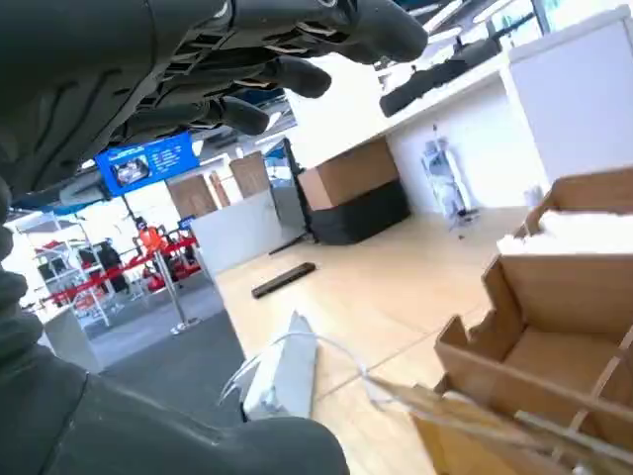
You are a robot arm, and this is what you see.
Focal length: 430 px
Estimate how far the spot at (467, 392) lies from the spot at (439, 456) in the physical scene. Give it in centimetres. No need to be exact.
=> 4 centimetres
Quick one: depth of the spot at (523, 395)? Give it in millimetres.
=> 197 millimetres
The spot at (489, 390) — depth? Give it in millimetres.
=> 222 millimetres
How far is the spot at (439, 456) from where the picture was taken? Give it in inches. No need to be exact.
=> 10 inches
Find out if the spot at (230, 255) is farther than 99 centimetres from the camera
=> Yes
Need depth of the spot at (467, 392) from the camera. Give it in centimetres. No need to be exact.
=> 24 centimetres
